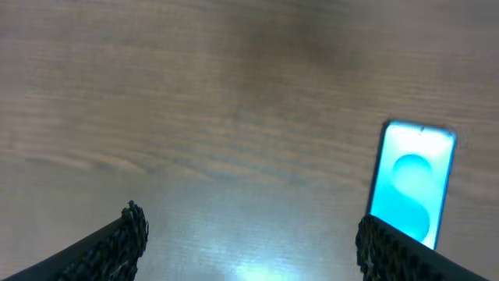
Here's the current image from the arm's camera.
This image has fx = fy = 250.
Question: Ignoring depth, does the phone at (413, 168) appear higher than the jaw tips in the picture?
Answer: Yes

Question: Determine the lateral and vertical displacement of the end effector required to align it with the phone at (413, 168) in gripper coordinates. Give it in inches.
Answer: Right 6.9 inches; down 2.9 inches

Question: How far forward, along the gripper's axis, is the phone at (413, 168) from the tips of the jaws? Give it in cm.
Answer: 15.9 centimetres

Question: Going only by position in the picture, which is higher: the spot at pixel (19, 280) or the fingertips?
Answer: The fingertips

